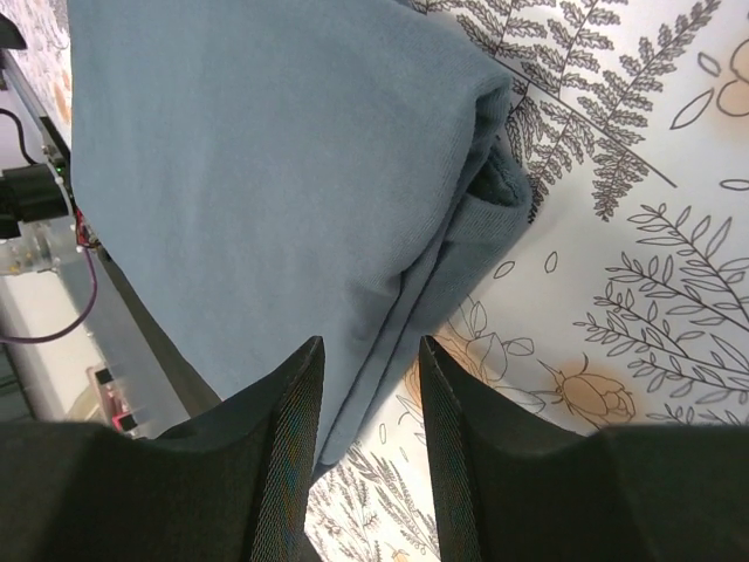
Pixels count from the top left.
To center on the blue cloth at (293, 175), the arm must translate left.
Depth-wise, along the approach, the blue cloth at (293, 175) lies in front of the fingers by 4.2 cm.
